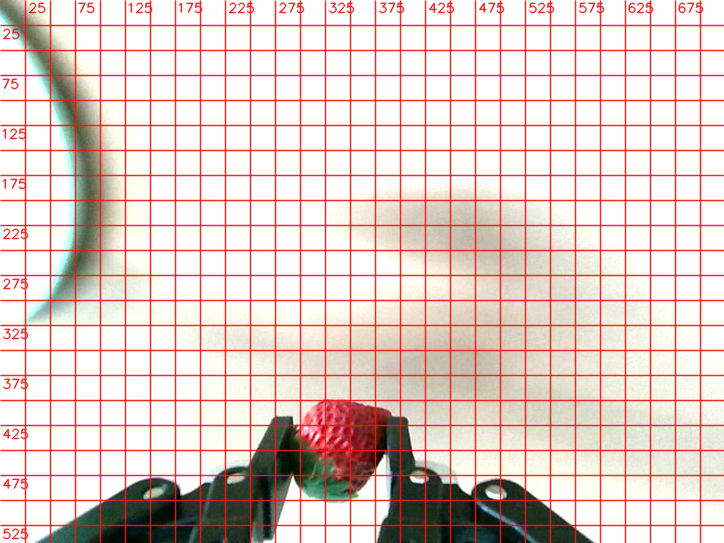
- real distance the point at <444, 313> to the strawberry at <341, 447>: 4 inches.
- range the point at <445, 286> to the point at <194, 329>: 6 inches.
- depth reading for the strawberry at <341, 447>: 6 inches.
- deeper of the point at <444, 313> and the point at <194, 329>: The point at <194, 329>.
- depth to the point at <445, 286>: 8 inches.
